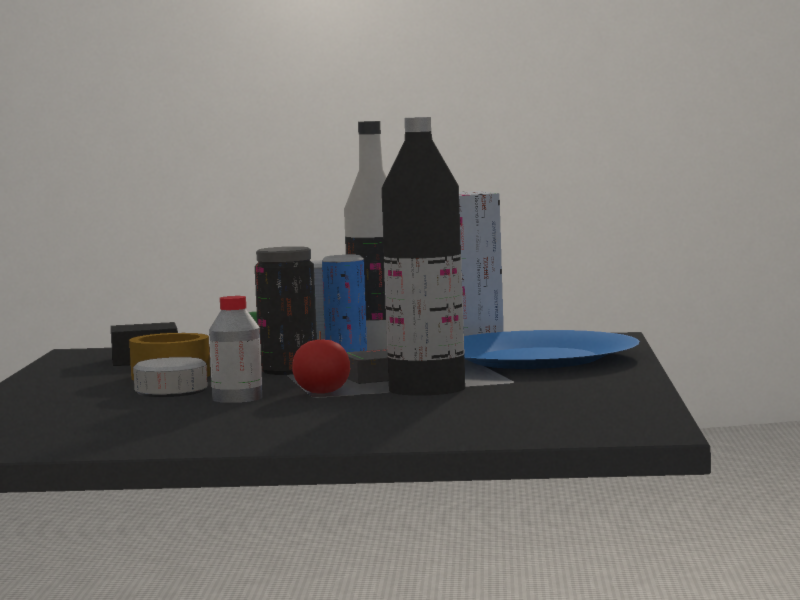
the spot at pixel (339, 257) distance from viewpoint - 2.40 metres
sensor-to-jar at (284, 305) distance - 2.32 metres
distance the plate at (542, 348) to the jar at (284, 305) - 0.35 metres
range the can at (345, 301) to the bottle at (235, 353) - 0.29 metres
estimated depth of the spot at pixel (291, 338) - 2.32 metres
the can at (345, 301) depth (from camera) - 2.40 metres
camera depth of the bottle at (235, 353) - 2.14 metres
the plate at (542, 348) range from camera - 2.45 metres
